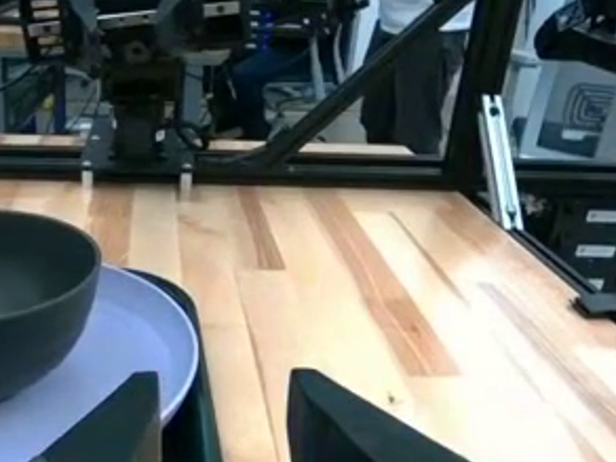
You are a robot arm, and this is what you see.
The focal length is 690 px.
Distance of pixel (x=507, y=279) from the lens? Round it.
0.61 m from the camera.
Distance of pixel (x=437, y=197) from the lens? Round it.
0.80 m from the camera.
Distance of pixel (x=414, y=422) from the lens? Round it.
0.40 m from the camera.
